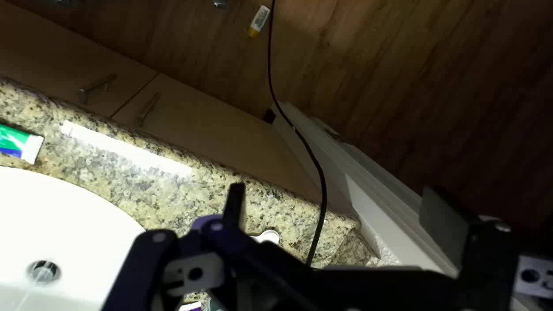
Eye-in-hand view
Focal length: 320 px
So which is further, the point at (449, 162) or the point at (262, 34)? The point at (449, 162).
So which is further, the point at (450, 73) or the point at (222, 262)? The point at (450, 73).
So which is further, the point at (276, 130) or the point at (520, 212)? The point at (520, 212).
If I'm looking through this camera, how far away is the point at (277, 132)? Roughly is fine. 3 ft.
